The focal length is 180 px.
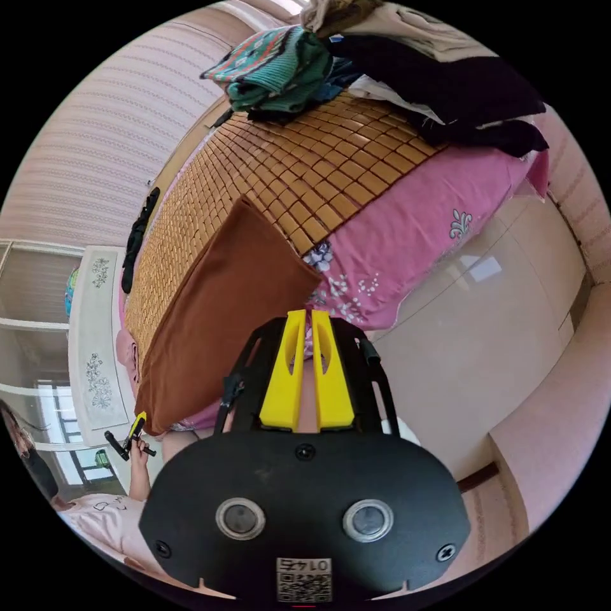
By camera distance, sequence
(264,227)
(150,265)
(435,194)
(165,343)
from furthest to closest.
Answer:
(150,265), (165,343), (264,227), (435,194)

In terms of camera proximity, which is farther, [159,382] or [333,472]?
[159,382]

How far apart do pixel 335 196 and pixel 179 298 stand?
449 millimetres

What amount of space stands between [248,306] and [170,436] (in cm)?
83.3

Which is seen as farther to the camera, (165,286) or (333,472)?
(165,286)

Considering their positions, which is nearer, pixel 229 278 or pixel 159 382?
pixel 229 278

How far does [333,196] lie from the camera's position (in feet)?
0.77

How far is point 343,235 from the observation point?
9.06 inches

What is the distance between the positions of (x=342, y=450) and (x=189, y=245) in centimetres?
59.5

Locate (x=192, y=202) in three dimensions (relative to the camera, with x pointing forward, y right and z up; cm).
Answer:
(48.3, -40.6, 38.9)

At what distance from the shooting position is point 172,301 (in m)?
0.43

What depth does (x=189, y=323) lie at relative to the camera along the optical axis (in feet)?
1.25

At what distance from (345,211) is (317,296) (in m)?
0.13

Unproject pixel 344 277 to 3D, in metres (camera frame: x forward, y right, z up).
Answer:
(0.233, 0.050, 0.047)

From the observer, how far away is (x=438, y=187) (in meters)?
0.16

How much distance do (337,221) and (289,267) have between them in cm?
9.8

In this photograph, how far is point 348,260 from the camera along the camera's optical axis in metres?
0.23

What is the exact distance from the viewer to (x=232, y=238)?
31.1 cm

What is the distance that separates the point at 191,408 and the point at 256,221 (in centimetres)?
55.5

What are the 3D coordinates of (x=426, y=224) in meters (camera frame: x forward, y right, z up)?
(0.185, 0.156, 0.114)

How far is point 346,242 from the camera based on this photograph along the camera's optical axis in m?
0.23

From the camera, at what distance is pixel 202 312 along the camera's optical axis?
35.6 cm

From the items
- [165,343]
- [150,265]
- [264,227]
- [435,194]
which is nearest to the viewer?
[435,194]
